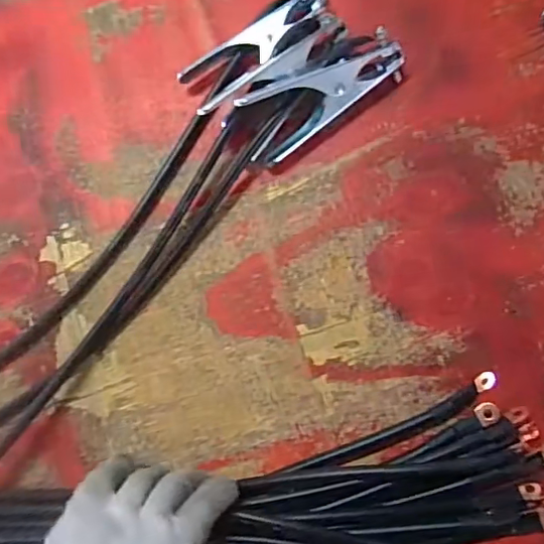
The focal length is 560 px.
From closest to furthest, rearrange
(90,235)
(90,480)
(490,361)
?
(90,480) → (490,361) → (90,235)

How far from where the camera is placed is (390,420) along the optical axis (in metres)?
0.43

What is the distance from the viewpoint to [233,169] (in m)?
0.46

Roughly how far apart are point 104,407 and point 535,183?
0.39 meters

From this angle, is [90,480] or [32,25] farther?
[32,25]

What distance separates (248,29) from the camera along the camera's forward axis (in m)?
0.47

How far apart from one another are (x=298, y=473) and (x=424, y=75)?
0.33m

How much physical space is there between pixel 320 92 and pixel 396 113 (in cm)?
6.6

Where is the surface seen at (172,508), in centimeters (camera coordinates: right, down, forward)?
(-6.4, 15.2, 36.3)

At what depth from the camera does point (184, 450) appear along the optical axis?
442mm

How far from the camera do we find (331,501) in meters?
0.41

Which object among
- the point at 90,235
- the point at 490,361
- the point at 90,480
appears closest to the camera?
the point at 90,480

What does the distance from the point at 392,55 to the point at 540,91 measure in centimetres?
11.9

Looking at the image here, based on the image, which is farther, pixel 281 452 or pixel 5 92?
pixel 5 92

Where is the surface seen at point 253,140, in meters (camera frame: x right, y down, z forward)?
(-0.015, -0.107, 0.457)

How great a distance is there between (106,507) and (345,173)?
0.983ft

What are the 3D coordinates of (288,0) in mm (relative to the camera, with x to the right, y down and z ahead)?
(14, -225, 467)

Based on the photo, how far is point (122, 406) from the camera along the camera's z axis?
18.08 inches

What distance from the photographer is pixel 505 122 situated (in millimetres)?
444

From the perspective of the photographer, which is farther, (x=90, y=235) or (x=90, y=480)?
(x=90, y=235)

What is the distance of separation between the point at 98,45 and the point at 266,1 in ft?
0.51

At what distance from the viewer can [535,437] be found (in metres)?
0.41

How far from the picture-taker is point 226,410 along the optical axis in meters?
0.45
